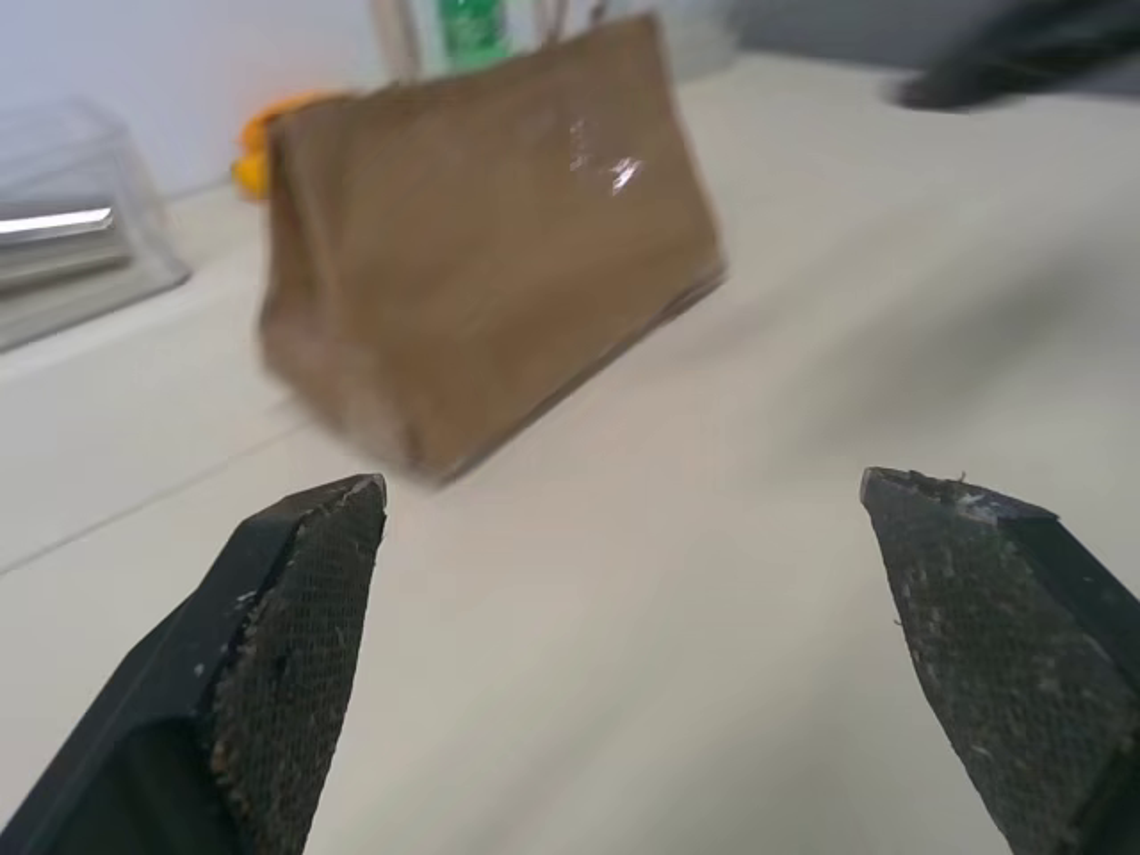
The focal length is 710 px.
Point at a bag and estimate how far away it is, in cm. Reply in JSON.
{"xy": [483, 250], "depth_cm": 28.1}
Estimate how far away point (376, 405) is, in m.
0.26
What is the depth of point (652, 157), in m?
0.34
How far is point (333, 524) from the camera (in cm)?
8.3
